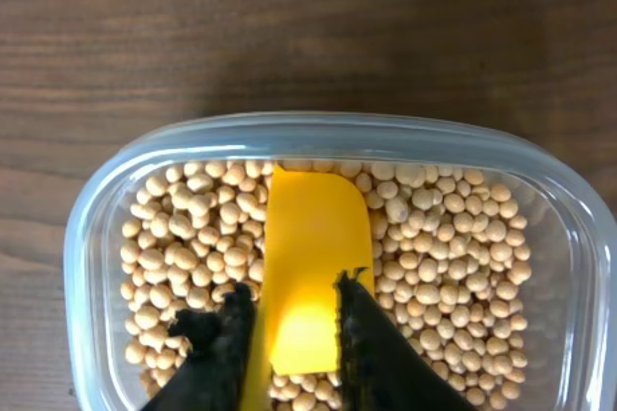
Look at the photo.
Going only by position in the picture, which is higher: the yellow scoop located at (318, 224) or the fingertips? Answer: In the picture, the yellow scoop located at (318, 224) appears higher than the fingertips.
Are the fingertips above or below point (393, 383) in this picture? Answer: The fingertips appear above point (393, 383) in the picture.
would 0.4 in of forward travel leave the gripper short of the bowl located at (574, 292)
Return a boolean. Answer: true
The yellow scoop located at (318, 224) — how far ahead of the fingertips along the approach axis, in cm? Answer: I'd say 3.4 cm.
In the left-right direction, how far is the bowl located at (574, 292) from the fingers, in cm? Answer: Something like 8.3 cm right.
